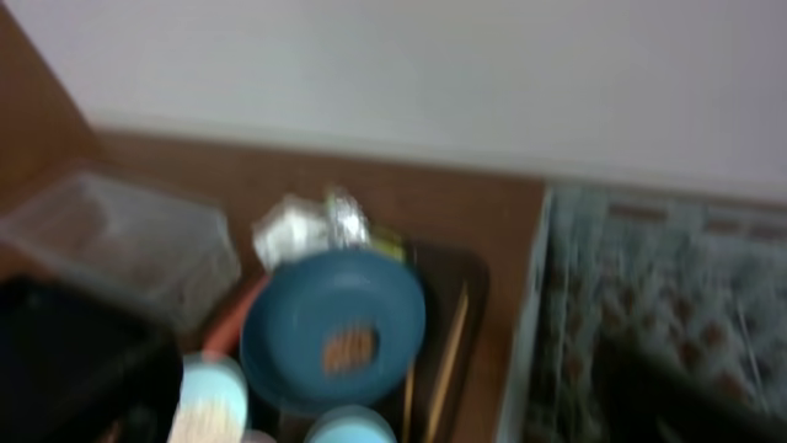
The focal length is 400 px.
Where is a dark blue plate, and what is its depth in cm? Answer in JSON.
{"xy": [348, 288], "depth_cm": 50.3}
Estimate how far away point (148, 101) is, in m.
0.828
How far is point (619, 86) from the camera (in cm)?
50.9
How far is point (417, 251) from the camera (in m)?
0.539
